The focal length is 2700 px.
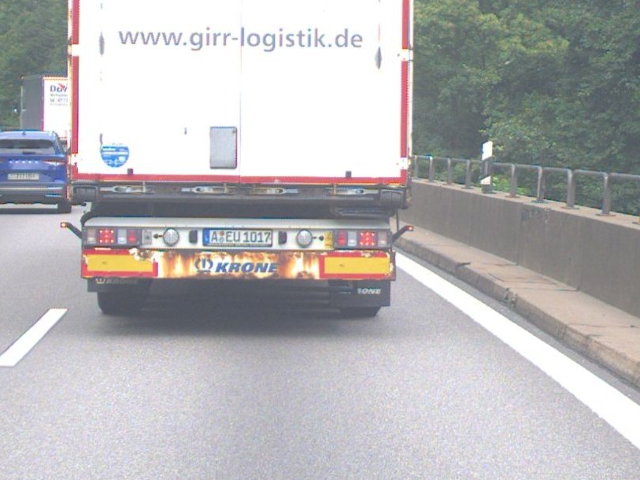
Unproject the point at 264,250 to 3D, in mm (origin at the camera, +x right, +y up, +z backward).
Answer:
(-403, -76, -19705)

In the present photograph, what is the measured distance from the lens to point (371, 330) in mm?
21491

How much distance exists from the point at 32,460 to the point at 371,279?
7117 millimetres

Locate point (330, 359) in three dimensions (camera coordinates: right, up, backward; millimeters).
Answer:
(76, -838, -19080)

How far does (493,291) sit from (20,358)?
9.16m

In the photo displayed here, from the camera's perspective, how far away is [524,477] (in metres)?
12.4

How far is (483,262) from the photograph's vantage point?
30240 millimetres

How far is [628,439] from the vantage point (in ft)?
45.5

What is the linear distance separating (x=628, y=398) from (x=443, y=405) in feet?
3.91

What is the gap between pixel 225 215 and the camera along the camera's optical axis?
907 inches

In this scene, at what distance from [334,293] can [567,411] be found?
240 inches

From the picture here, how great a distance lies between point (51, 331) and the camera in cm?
2077

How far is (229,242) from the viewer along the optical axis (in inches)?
778

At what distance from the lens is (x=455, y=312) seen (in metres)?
23.6

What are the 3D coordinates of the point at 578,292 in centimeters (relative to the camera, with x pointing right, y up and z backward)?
(237, -48, -2475)

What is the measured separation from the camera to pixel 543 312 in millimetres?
23576

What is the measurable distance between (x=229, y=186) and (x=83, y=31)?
1511 mm
